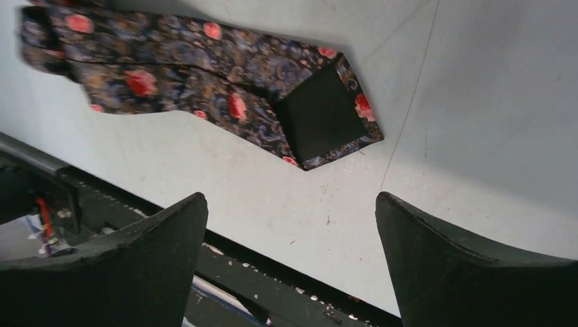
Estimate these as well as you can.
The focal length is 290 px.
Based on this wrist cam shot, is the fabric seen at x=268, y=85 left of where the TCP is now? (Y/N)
Y.

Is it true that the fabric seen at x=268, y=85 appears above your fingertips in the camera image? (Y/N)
Y.

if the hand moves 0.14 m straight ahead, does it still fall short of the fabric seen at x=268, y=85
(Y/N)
N.

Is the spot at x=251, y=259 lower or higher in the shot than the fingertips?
Lower.

